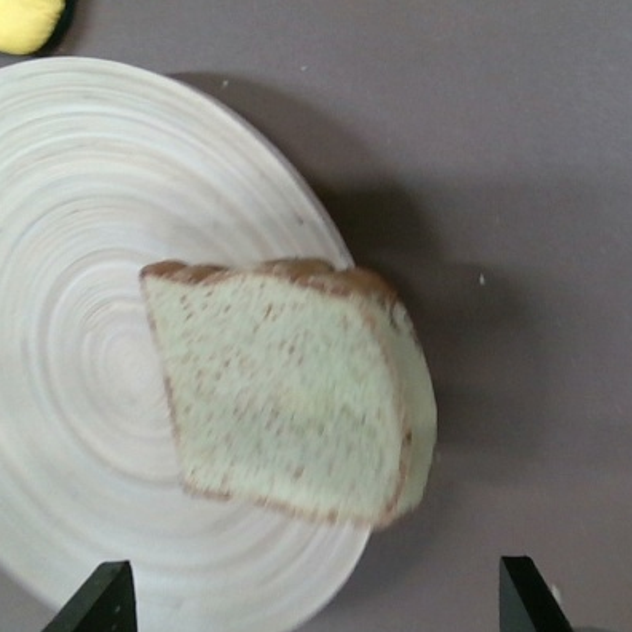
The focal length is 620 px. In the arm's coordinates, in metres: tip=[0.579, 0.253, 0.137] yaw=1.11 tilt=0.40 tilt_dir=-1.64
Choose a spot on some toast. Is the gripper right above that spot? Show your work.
Toast: pixel (292, 391)
Spot straight below the gripper: (400, 454)
Error right in the image ≈ -0.050 m
Error up in the image ≈ 0.014 m
Image right, in the arm's axes = (cos(yaw), sin(yaw)) = (cos(1.11), sin(1.11)) = (0.445, 0.896)
Image up, in the arm's axes = (-sin(yaw), cos(yaw)) = (-0.896, 0.445)
Move = error right × image right + error up × image up = -0.050 × (0.445, 0.896) + 0.014 × (-0.896, 0.445) = (-0.035, -0.039) m
Target = tip + move = (0.579, 0.253) + (-0.035, -0.039) = (0.544, 0.214) m
Length of the move = √((-0.035)² + (-0.039)²) = 0.052 m
Lined up (within 0.02 m)? 0.052 ≥ 0.02, so no
